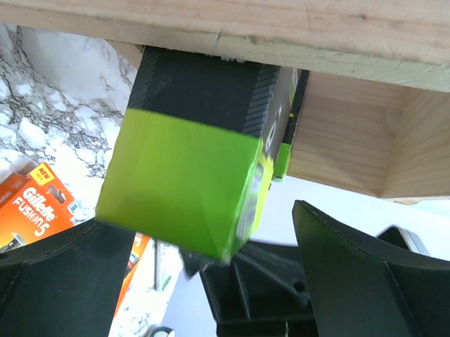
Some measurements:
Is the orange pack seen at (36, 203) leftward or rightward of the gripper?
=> For the orange pack seen at (36, 203), it's left.
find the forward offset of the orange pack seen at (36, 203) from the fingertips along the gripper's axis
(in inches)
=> 3.4 in along the approach axis.
